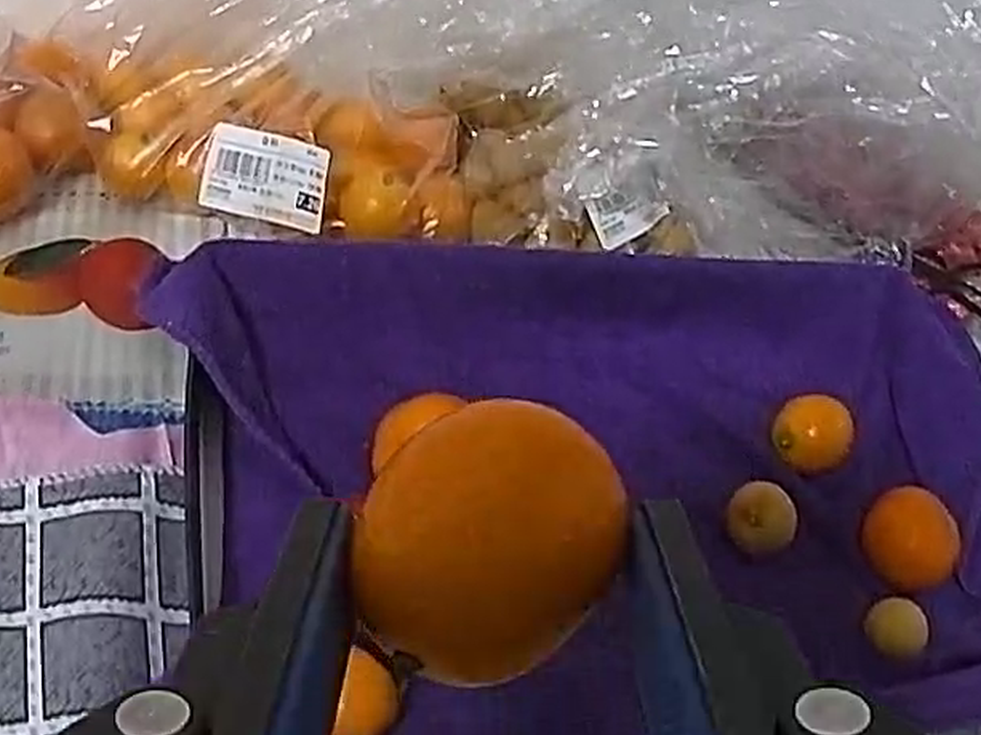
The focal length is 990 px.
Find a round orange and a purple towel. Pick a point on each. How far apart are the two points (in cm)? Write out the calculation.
Round orange: pixel (490, 535), depth ≈ 10.7 cm
Purple towel: pixel (677, 362), depth ≈ 41.7 cm
Offset in the image plane ≈ 8.0 cm
Depth offset = 41.7 − 10.7 = 31.0 cm
Straight-line distance = √(offset in the image plane² + depth offset²) = √(8.0² + 31.0²) = 32.0 cm
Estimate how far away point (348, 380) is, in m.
0.37
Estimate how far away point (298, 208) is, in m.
0.41
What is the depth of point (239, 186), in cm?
40.8
